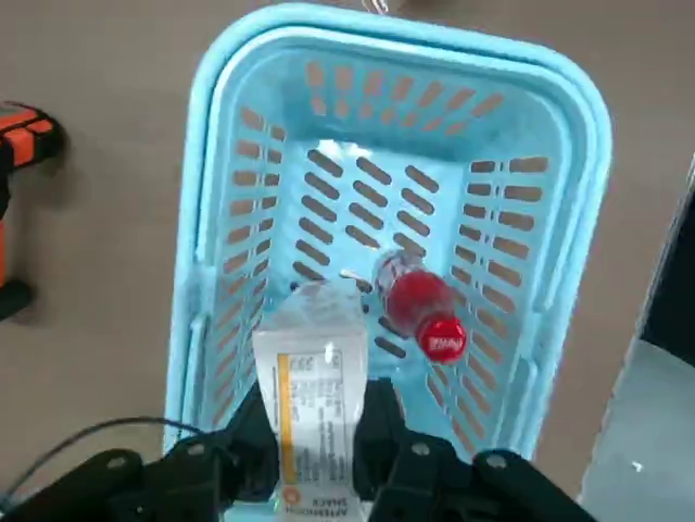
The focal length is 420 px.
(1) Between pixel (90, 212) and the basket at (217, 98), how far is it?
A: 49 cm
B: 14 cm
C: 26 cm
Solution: C
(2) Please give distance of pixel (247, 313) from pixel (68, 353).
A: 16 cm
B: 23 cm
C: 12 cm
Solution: B
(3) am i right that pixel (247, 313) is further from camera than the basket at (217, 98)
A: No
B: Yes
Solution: B
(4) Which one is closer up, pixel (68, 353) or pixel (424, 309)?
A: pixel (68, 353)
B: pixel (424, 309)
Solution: B
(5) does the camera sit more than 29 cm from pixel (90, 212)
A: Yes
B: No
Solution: A
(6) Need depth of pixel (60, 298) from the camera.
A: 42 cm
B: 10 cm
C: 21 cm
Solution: A
